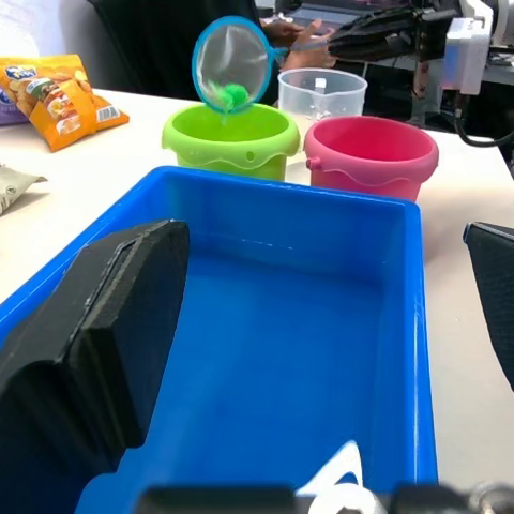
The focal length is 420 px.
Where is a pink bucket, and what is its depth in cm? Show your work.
Position in the image: (365, 168)
Edges: (304, 145), (437, 165)
Apparent span = sqrt((437 - 304)^2 + (165 - 145)^2) = 134 px
True span ≈ 10.8 cm
Depth = focal length * true span / apparent span = 420 * 10.8 / 134 = 33.9 cm
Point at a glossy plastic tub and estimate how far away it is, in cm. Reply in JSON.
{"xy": [299, 352], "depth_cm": 25.5}
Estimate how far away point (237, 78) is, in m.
0.366
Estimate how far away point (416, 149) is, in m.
0.372
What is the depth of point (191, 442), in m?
0.204
